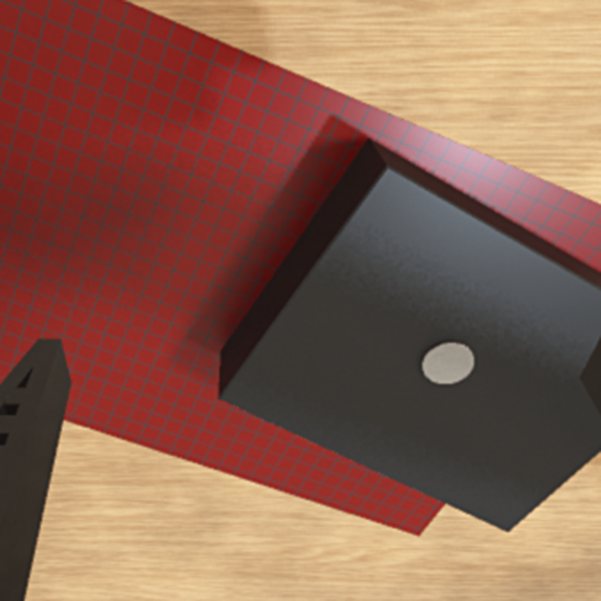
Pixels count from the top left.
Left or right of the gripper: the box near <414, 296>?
right
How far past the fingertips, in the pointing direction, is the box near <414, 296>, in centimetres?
8.7 cm
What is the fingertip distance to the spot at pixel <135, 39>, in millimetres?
153 mm
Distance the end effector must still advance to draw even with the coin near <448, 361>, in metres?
0.079 m
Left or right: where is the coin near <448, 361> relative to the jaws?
right
